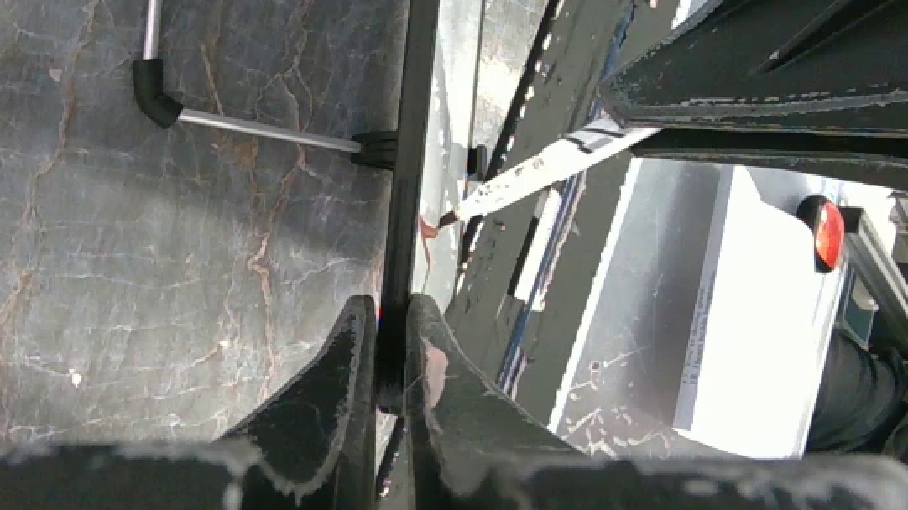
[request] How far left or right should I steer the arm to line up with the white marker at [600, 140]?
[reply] Right by 2.1in.
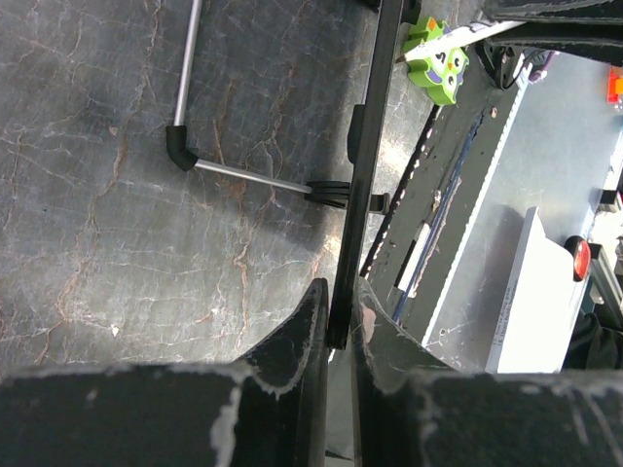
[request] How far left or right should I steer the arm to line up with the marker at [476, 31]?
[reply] Right by 3.0in.
